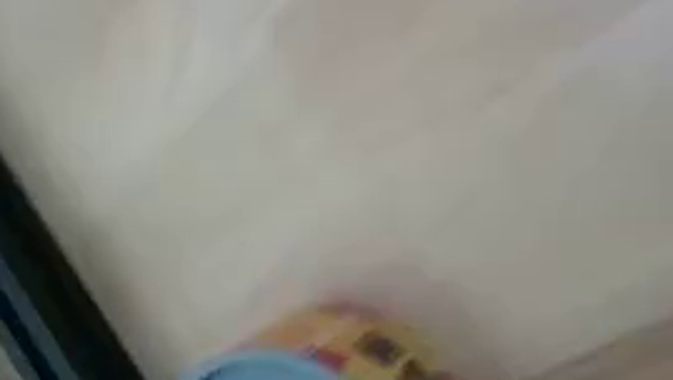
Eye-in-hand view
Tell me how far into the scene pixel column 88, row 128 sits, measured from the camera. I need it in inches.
~8.4 in
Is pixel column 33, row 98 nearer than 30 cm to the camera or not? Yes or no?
yes
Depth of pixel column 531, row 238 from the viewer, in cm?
~17.2 cm
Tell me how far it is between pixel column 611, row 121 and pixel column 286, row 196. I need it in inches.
~2.9 in
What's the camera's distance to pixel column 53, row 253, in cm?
~22.2 cm
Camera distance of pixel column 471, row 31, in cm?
~16.9 cm
